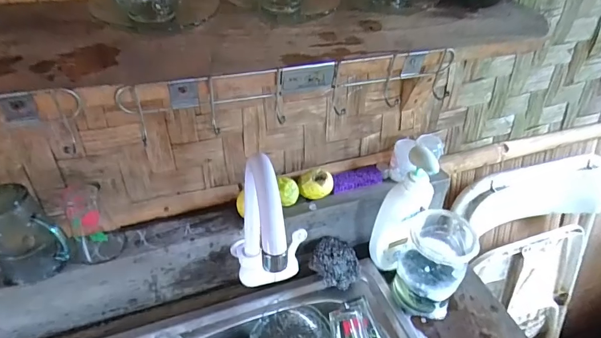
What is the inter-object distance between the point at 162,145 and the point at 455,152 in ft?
1.917

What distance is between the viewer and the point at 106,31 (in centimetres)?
40.9

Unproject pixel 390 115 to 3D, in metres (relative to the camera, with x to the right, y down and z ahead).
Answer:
(0.163, -0.098, 0.724)

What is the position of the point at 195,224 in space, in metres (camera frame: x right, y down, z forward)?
(-0.169, 0.090, 0.640)

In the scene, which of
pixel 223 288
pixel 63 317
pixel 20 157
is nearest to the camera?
pixel 20 157

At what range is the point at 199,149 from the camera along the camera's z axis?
0.631 meters

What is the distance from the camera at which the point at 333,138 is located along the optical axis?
70.7 centimetres

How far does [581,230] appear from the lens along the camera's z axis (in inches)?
38.06

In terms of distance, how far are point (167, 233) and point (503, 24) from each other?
56.1 centimetres

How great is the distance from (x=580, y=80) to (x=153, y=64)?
91.6cm

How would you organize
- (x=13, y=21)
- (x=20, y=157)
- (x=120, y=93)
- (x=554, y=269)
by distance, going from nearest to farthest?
(x=120, y=93) < (x=13, y=21) < (x=20, y=157) < (x=554, y=269)

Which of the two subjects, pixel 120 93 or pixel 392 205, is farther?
pixel 392 205

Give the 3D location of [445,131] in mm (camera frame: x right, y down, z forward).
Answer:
(288, -74, 788)

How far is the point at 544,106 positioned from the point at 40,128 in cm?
95.1

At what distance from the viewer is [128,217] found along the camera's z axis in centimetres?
62.5

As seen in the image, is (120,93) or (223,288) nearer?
(120,93)

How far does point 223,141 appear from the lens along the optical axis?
639 mm

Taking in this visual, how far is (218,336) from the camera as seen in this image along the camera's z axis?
0.646m

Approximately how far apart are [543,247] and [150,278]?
0.848m

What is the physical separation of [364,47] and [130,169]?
39.6cm

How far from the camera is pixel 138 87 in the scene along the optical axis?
13.59 inches

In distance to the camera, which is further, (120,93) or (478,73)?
(478,73)

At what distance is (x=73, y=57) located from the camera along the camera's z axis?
363 millimetres
